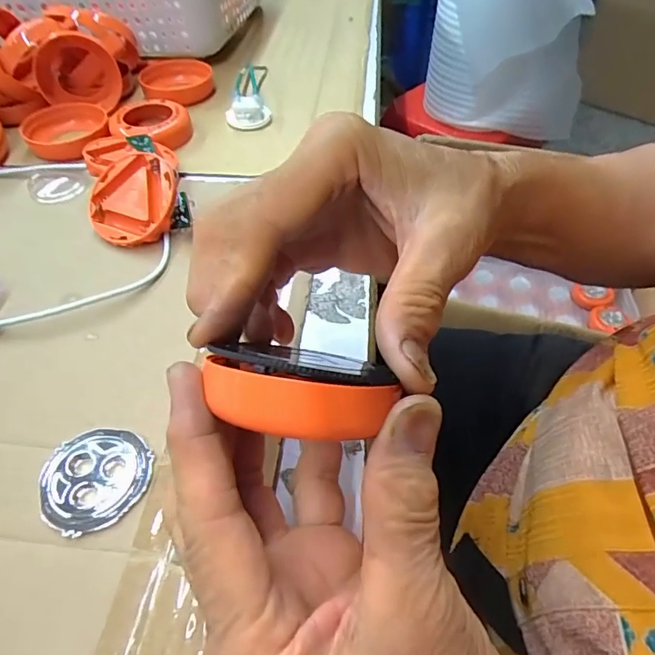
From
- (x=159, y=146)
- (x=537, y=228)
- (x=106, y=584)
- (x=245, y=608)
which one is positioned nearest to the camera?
(x=245, y=608)

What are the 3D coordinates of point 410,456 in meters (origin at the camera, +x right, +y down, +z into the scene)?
(0.025, 0.039, 0.146)

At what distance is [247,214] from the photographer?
165mm

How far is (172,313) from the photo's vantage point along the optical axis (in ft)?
0.918

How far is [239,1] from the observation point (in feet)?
1.776

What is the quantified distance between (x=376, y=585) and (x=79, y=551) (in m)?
0.139

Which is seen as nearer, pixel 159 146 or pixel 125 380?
pixel 125 380

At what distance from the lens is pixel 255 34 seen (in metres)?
0.582

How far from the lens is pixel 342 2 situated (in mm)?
690

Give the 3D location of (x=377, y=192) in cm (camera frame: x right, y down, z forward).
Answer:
(1.9, -5.0, 18.1)

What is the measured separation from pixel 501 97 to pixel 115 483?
93.8cm

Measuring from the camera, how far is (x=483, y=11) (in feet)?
2.775

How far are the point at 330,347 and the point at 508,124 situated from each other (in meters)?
0.837

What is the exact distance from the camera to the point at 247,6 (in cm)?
57.7

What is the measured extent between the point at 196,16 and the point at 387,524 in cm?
50.4

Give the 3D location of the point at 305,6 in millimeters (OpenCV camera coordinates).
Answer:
(-30, -452, 684)

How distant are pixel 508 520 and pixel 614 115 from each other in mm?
2076

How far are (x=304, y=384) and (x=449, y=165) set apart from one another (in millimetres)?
108

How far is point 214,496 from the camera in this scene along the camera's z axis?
0.466 ft

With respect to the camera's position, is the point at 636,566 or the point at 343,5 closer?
the point at 636,566

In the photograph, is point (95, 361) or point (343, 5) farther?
point (343, 5)

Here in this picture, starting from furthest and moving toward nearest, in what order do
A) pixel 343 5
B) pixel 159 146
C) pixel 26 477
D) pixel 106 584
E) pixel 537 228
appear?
pixel 343 5
pixel 159 146
pixel 537 228
pixel 26 477
pixel 106 584

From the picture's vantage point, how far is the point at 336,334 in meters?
0.282
